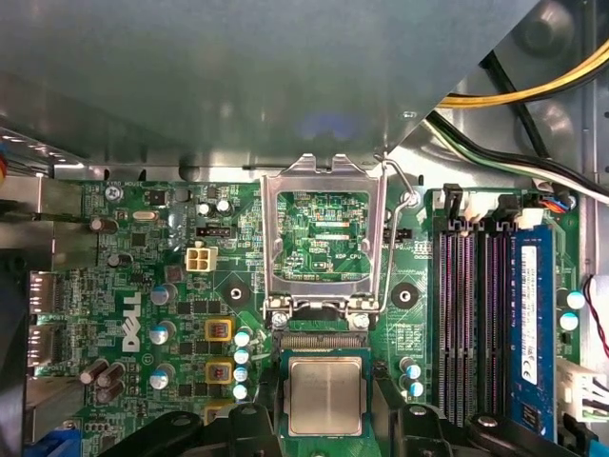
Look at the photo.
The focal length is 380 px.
the spot at pixel (x=529, y=85) distance from lens (cm): 18.4
the green motherboard near (x=170, y=287) range from camera (cm): 16.4
estimated 3D distance, the green motherboard near (x=170, y=287) to the cpu near (x=326, y=394) (cm): 8.1
the cpu near (x=326, y=394) depth (from camera) (cm): 15.3
distance the blue memory stick near (x=532, y=315) to the spot at pixel (x=368, y=427) (cm): 8.0
